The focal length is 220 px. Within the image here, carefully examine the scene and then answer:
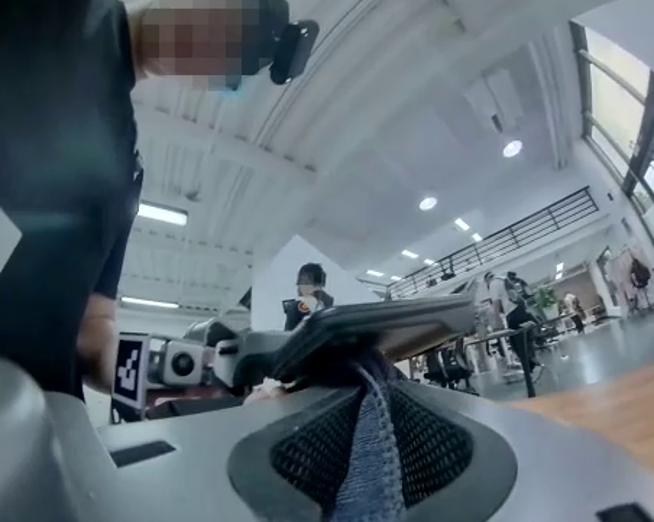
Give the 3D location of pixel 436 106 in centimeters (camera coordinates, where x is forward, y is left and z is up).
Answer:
(358.6, -203.3, 321.3)

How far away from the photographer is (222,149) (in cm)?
177.8

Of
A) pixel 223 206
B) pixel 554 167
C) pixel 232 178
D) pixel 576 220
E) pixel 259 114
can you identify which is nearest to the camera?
pixel 259 114

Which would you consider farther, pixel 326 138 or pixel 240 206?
pixel 240 206

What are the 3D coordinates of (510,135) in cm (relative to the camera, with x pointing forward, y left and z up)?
(371.0, -416.3, 318.0)

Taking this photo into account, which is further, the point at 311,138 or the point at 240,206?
the point at 240,206

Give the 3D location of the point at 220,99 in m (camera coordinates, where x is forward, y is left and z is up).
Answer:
(1.527, 0.900, 1.277)

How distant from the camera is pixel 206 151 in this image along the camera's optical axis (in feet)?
5.802

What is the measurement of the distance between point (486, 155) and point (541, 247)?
2833 mm

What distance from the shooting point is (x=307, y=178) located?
2195 mm

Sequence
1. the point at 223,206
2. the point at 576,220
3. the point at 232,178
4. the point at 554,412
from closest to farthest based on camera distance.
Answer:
the point at 554,412
the point at 232,178
the point at 223,206
the point at 576,220

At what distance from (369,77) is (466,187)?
5.383 m

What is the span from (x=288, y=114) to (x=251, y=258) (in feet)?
8.151

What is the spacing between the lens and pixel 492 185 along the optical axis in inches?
201.14

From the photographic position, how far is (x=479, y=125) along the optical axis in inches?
146.06

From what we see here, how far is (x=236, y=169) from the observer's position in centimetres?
220.6

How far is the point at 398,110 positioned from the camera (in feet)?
4.666

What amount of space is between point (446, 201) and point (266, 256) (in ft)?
17.363

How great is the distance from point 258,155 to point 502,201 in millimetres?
6484

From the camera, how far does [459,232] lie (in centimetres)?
601.2

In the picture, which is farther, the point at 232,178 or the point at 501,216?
the point at 501,216

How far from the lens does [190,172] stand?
2.196 meters

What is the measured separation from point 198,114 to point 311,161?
110.9 centimetres
